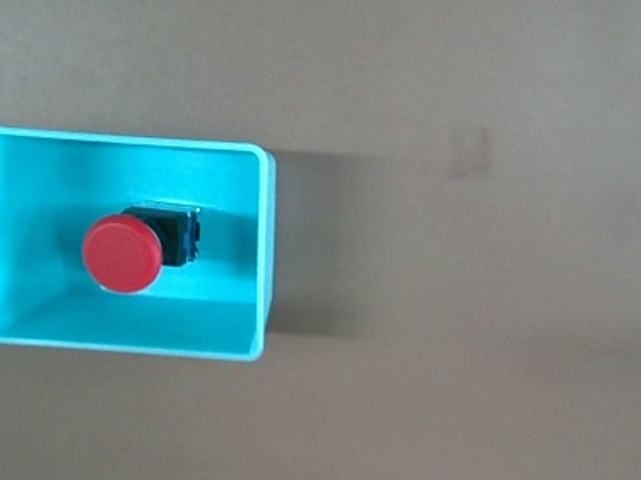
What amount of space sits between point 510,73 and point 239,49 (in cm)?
15.3

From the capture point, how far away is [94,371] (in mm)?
426

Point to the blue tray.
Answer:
(255, 254)

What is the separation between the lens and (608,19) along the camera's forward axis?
353 mm

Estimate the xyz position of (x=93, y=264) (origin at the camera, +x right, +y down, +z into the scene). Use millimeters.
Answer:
(-111, 13, 329)

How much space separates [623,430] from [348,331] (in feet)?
0.63

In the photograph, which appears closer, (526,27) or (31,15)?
(526,27)

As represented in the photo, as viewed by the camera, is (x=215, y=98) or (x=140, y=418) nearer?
(x=215, y=98)

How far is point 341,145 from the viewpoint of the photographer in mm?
381

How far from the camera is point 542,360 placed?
1.300 feet

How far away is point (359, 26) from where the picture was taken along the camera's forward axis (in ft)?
1.20

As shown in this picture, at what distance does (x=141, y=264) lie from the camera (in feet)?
1.07

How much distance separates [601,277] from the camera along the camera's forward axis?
0.38 metres

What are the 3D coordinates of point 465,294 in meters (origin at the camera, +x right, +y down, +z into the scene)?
(0.089, 0.034, 0.392)

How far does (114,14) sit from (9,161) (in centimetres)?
10.0

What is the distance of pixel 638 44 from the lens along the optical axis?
0.35m

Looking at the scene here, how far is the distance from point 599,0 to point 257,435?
1.088 feet

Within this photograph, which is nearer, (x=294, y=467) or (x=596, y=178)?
(x=596, y=178)
